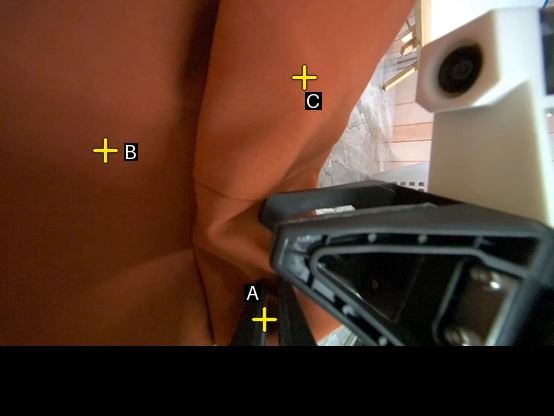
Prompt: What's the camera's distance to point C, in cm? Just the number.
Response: 6.8

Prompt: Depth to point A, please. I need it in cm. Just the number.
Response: 7.2

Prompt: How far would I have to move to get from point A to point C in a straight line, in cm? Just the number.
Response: 8.4

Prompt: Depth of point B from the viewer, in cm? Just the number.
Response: 6.0

